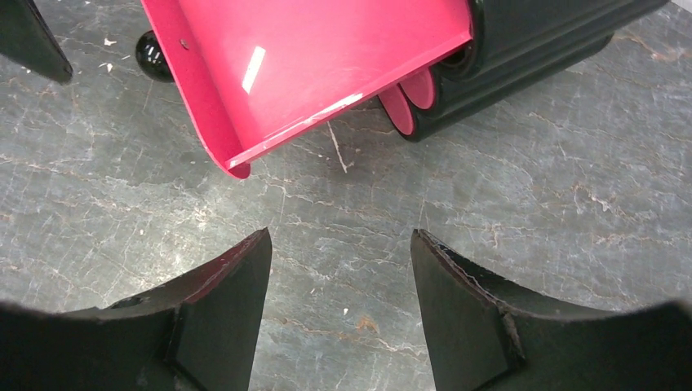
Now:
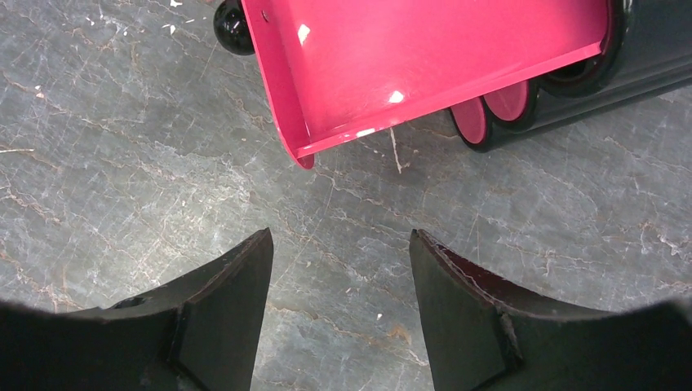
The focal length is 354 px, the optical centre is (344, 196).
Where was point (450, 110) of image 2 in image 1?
[382, 107]
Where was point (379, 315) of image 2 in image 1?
[346, 310]
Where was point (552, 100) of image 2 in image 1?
[453, 85]
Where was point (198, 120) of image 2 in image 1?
[146, 150]
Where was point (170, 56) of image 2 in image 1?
[110, 93]
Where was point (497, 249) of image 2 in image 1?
[447, 230]
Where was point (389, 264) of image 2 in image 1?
[348, 260]
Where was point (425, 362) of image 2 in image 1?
[396, 348]
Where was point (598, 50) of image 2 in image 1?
[469, 37]
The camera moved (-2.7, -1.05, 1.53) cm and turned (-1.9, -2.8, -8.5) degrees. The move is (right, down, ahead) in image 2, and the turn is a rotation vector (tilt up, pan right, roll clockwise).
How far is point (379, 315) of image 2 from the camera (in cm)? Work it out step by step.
Match in image 1: (346, 310)
Lens distortion: small
With the camera's turn undone = (346, 310) rotated by (1.9, 2.8, 8.5) degrees = (347, 298)
Shift in x = 347 − 379 = -32 px
Pixels from centre = 347 − 344 = 3 px
Depth = (focal length × move right − pixels from centre × move ahead) ÷ shift = (354 × (-2.7) − 3 × 1.53) ÷ (-32) = (-955.8 − 4.59) ÷ (-32) = -960.39 ÷ (-32) = 30.0 cm
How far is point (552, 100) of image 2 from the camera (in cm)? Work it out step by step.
Match in image 1: (453, 85)
Lens distortion: small
With the camera's turn undone = (453, 85) rotated by (1.9, 2.8, 8.5) degrees = (490, 89)
Shift in x = 490 − 552 = -62 px
Pixels from centre = 490 − 344 = 146 px
Depth = (focal length × move right − pixels from centre × move ahead) ÷ shift = (354 × (-2.7) − 146 × 1.53) ÷ (-62) = (-955.8 − 223.38) ÷ (-62) = -1179.18 ÷ (-62) = 19.0 cm
